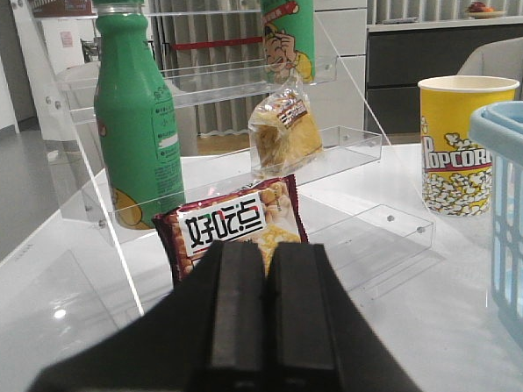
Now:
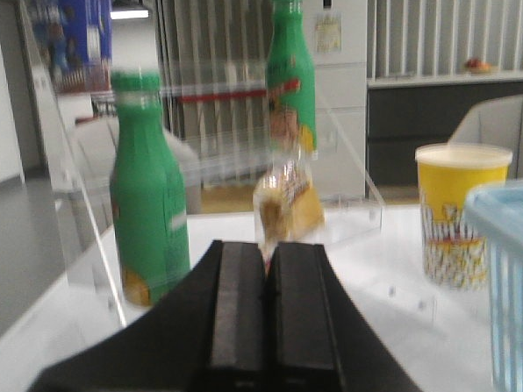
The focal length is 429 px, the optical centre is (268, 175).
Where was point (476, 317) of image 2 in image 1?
[475, 243]
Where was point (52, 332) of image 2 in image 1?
[48, 264]
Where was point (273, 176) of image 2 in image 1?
[269, 101]
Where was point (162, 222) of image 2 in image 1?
[152, 141]
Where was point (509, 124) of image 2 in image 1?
[513, 63]
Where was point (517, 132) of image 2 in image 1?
[521, 72]
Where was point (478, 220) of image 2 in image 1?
[486, 130]
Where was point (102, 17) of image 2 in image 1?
out of view
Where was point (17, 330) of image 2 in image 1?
[12, 262]
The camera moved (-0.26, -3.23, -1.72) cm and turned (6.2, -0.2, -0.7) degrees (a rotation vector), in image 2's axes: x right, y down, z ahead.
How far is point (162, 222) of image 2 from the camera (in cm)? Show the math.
Same point in image 1: (152, 141)
Lens distortion: small
Corrected for the turn = (152, 141) rotated by (-6.2, 0.2, 0.7) degrees = (154, 186)
Shift in y = 186 - 222 = -36 px
Pixels from centre = 186 - 175 = 11 px
Depth = (focal length · move down - pixels from centre · move ahead) / shift = (429 · (-3.23) - 11 · (-1.72)) / (-36) = (-1385.67 - (-18.92)) / (-36) = -1366.75 / (-36) = 38.0 cm
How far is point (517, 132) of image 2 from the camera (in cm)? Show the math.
Same point in image 1: (521, 72)
Lens distortion: small
Corrected for the turn = (521, 72) rotated by (-6.2, 0.2, 0.7) degrees = (519, 123)
Shift in y = 123 - 132 = -9 px, too small to triangulate
Depth by eye ≈ 160.6 cm
